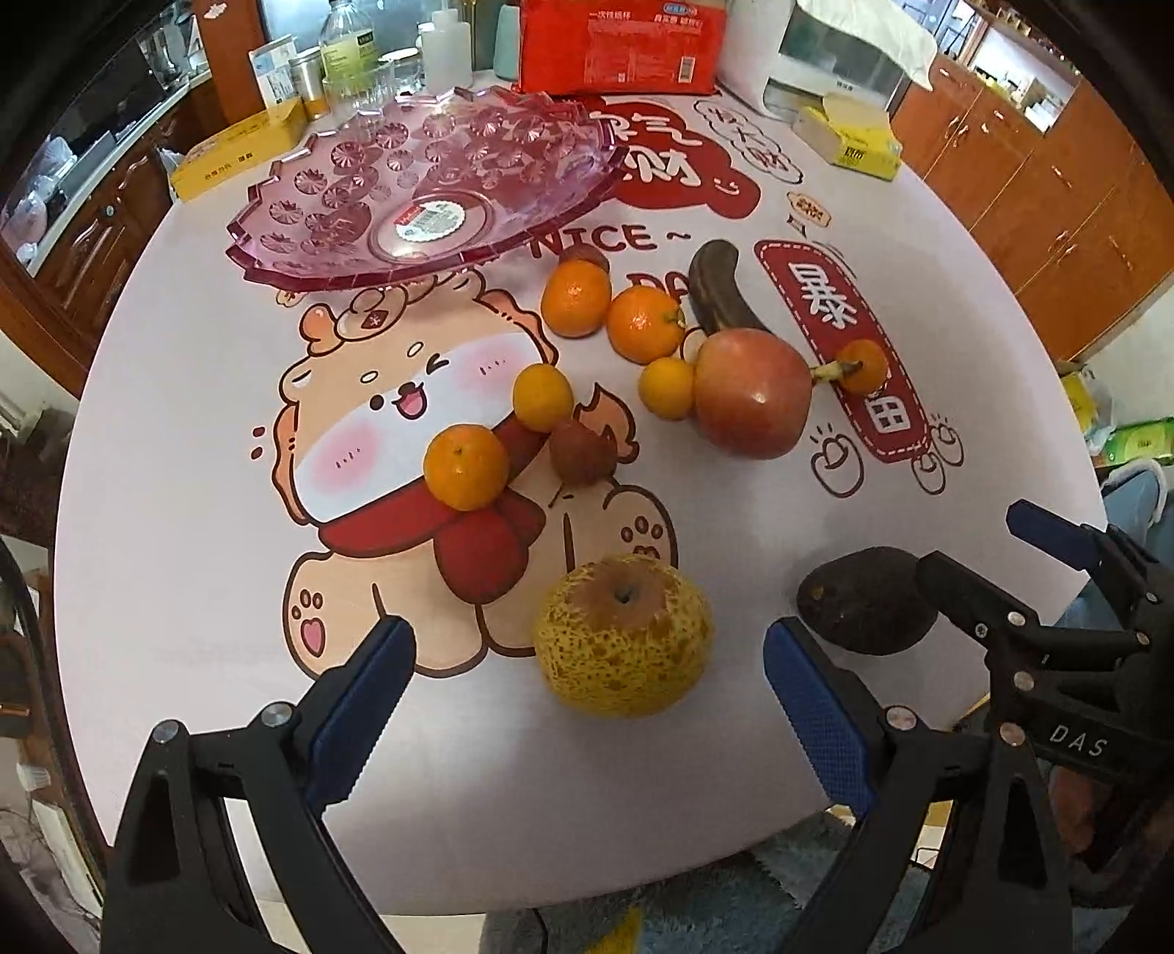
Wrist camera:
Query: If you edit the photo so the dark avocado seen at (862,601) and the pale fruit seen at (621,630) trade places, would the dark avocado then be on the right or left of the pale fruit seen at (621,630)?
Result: Left
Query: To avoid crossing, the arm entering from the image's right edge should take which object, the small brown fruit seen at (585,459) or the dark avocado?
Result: The dark avocado
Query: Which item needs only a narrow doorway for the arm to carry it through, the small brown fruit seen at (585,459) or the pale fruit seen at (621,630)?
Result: The small brown fruit
